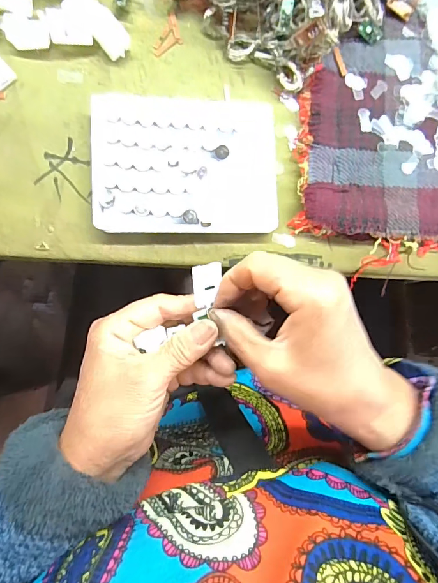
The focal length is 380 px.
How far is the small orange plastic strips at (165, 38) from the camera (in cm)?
29.1
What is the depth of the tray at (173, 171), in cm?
27.7
